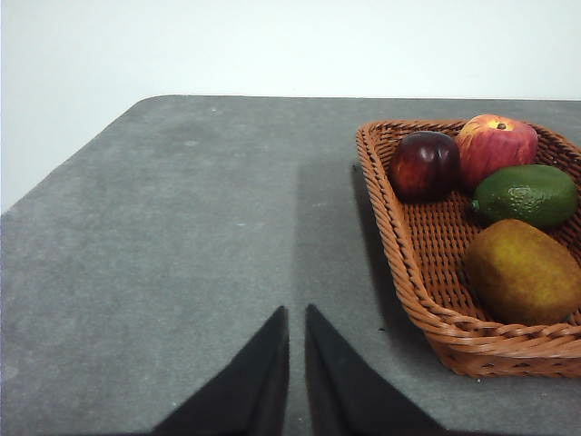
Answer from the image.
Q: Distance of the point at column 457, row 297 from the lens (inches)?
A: The camera is separated from the point at column 457, row 297 by 11.3 inches.
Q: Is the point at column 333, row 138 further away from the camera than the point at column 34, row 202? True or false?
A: True
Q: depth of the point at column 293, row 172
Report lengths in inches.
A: The picture puts the point at column 293, row 172 at a depth of 18.6 inches.
